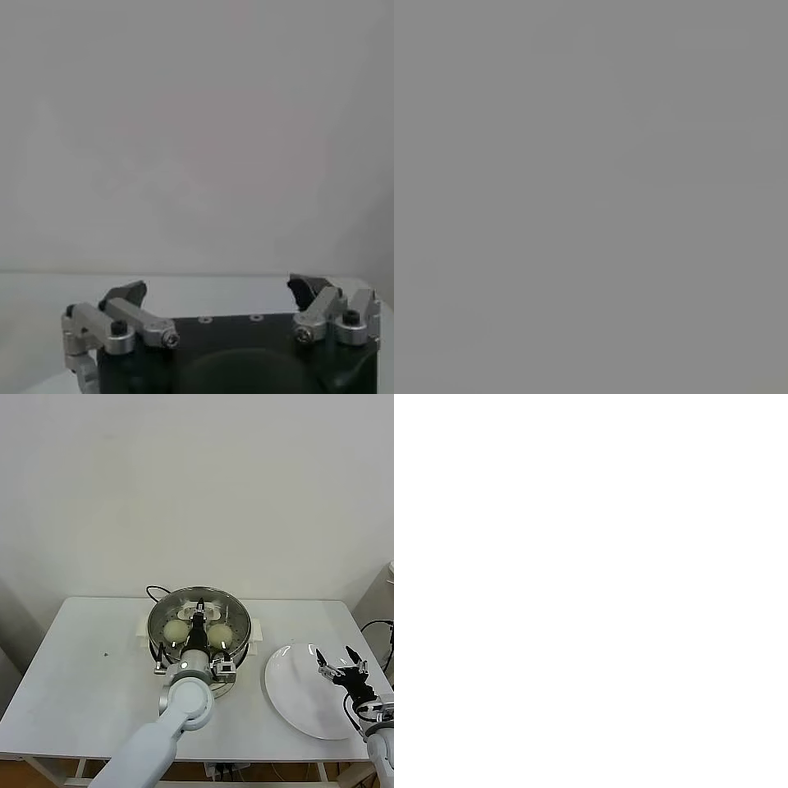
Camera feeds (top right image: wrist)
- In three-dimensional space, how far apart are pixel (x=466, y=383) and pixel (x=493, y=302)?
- about 2.0 inches
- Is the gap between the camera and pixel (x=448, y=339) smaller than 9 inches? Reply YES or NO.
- NO
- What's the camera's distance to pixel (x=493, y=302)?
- about 19.5 inches
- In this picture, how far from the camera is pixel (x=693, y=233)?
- about 19.0 inches
